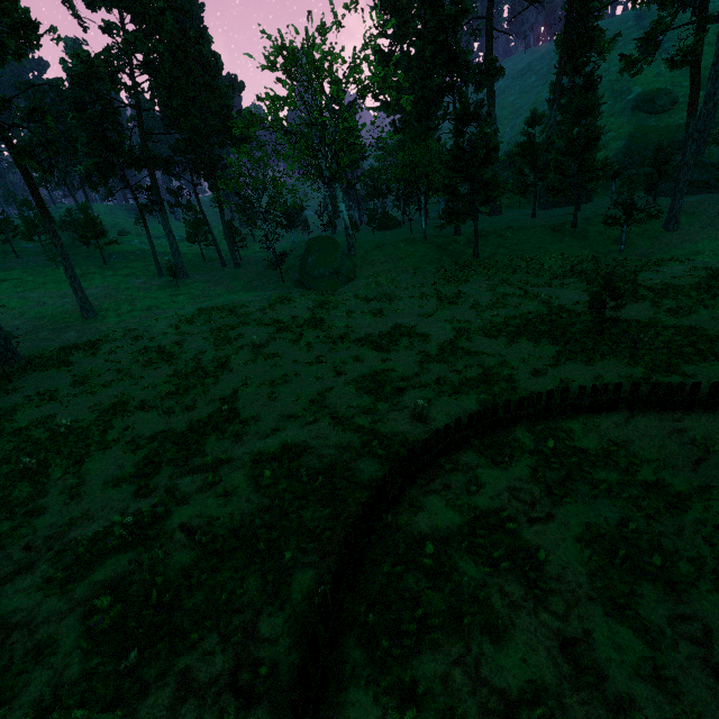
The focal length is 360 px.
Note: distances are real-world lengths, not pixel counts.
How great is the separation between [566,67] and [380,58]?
87.4 feet

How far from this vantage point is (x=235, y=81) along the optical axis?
68.8 m

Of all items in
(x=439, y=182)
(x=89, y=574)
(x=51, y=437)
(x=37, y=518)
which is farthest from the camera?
(x=439, y=182)

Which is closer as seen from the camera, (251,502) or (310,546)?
(310,546)

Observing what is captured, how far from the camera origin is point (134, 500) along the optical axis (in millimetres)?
12172

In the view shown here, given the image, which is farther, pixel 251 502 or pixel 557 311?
pixel 557 311

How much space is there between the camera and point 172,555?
28.7 feet

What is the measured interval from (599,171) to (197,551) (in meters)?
41.2

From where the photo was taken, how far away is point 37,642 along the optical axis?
720 centimetres

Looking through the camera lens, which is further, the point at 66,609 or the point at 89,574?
the point at 89,574

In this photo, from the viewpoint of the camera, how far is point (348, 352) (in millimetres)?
23109

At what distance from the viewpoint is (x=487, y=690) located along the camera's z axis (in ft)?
22.8

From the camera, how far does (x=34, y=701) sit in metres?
6.28

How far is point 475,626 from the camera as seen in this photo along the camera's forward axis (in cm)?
783

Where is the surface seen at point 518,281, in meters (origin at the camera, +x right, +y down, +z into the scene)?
(13.87, -6.81, 31.38)

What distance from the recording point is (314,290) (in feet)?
127

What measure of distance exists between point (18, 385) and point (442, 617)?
2906cm

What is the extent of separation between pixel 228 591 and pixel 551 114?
5990cm

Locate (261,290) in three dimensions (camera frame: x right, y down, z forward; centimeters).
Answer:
(-1170, -822, 4278)

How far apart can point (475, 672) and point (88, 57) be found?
204 ft

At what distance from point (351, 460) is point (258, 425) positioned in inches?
238

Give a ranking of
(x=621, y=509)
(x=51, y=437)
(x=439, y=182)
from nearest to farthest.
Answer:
(x=621, y=509)
(x=51, y=437)
(x=439, y=182)

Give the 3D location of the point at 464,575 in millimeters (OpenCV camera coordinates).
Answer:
(2541, 5231, 8695)
